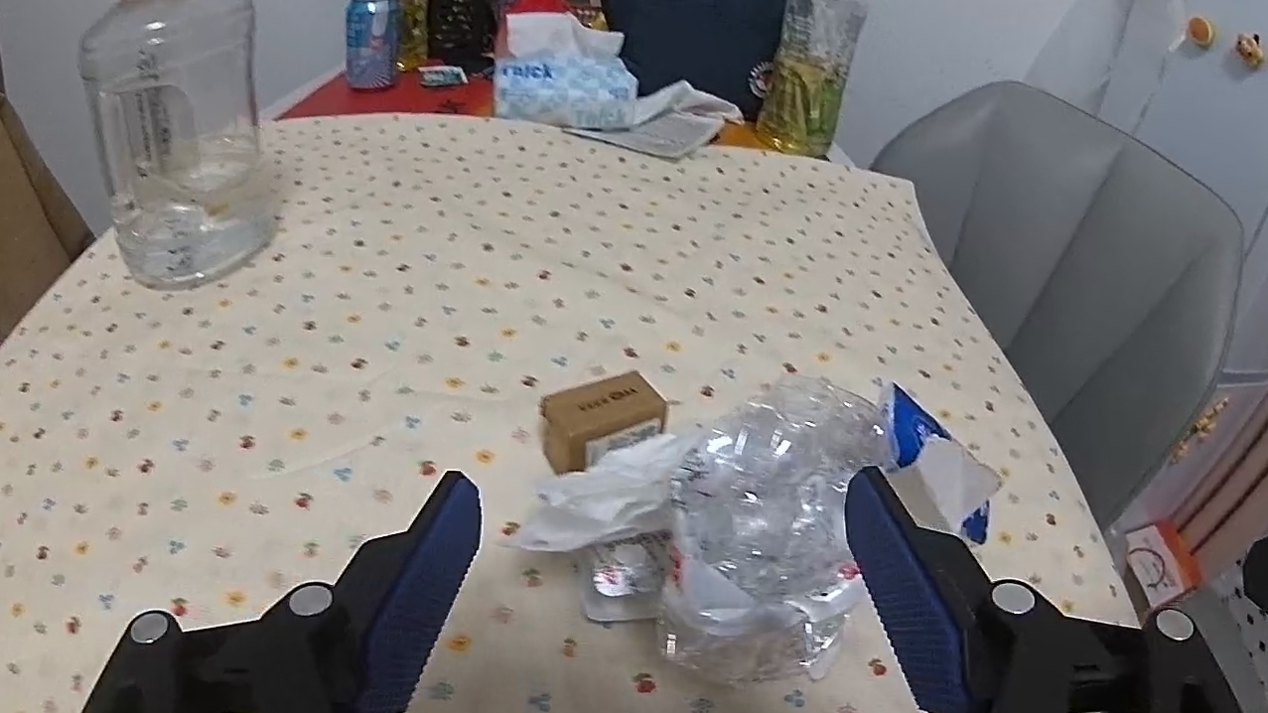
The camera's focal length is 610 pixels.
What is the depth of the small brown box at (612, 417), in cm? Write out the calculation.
Real size: about 5.2 cm
Endpoints: (543, 439), (665, 402)
Apparent size = sqrt((665 - 543)^2 + (439 - 402)^2) = 127 px
Depth = focal length * real size / apparent size = 610 * 5.2 / 127 = 25.0 cm
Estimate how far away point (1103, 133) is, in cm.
56.1
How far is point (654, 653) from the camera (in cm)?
19.3
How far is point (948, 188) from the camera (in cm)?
64.8
